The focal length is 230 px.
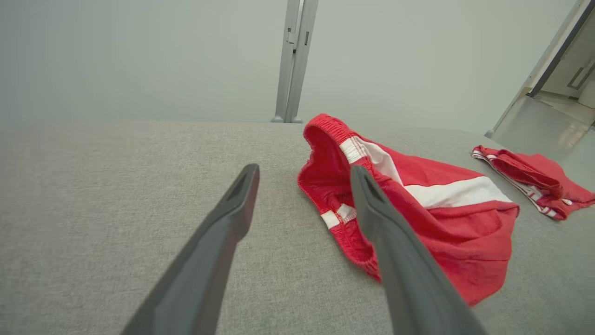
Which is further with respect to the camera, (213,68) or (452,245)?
(213,68)

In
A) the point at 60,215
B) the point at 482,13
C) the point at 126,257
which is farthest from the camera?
the point at 482,13

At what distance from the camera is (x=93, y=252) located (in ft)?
0.620

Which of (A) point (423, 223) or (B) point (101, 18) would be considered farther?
(B) point (101, 18)

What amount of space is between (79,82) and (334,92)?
0.716m

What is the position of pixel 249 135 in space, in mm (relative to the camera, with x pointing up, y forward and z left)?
(40, 384, 82)

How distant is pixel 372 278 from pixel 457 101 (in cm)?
94.8

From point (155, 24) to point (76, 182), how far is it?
0.465 metres

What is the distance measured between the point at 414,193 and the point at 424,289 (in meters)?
0.211

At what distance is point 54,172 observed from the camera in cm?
25.3

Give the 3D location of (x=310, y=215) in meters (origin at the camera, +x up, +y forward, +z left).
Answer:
(-0.064, 0.258, -0.014)

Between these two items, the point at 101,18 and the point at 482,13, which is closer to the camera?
the point at 101,18

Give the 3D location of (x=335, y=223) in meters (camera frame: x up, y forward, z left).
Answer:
(-0.068, 0.240, -0.040)

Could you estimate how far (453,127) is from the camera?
3.186 feet

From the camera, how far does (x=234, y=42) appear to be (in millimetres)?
597

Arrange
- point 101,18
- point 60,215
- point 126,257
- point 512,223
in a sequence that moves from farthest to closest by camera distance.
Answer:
point 101,18, point 512,223, point 60,215, point 126,257

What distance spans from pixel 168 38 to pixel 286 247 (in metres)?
0.601

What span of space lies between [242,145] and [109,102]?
52.5cm

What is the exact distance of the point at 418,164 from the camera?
27.5 cm

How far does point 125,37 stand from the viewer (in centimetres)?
53.3

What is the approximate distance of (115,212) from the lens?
22.3 centimetres

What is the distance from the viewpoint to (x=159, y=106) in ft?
2.129

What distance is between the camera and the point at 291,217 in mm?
253
